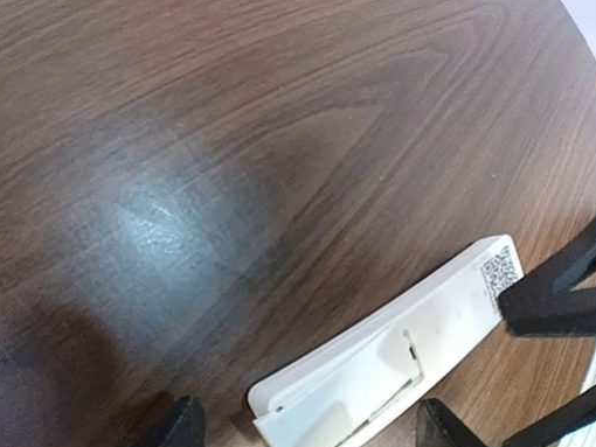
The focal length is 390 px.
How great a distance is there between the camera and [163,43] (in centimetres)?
13.9

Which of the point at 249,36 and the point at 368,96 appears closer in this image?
the point at 249,36

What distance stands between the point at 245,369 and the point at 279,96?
109mm

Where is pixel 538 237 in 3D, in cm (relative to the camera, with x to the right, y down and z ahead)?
(16.2, 1.0, 23.3)

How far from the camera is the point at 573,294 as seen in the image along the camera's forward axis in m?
0.083

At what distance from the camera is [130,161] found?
0.415 feet

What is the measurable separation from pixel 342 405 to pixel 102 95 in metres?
0.136

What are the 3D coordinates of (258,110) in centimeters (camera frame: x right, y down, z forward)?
(-1.6, -4.5, 15.3)

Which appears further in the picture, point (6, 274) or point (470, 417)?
point (470, 417)

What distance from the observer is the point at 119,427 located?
0.354ft

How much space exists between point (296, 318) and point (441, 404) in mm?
69

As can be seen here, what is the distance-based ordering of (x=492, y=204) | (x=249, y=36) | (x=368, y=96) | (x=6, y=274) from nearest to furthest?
(x=6, y=274), (x=249, y=36), (x=368, y=96), (x=492, y=204)

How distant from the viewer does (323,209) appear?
0.158 metres

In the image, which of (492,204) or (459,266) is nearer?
(459,266)

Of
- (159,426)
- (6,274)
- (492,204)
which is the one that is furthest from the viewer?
(492,204)

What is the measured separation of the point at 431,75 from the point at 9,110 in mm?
211

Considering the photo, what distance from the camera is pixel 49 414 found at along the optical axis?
0.098m

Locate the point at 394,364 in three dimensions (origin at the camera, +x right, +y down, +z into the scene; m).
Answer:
(0.035, 0.051, 0.133)

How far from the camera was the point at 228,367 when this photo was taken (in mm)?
129

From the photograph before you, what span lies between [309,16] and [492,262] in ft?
0.488

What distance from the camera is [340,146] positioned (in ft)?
0.553

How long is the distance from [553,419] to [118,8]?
0.795 feet

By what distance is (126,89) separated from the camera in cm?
12.9
